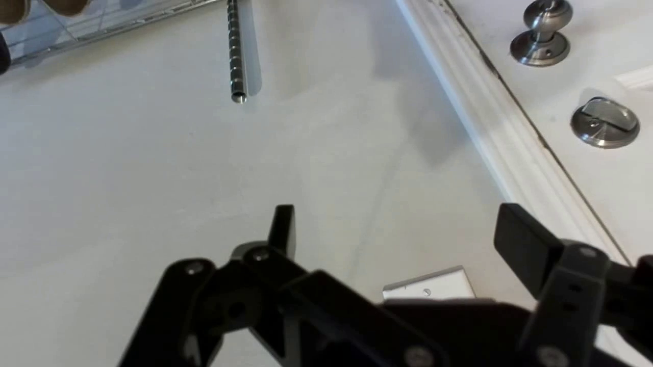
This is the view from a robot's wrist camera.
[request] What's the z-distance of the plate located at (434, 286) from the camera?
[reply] around 357 millimeters
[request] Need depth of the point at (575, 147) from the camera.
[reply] around 405 millimeters
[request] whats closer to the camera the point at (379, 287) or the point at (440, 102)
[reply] the point at (379, 287)
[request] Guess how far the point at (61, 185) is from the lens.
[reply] around 562 millimeters
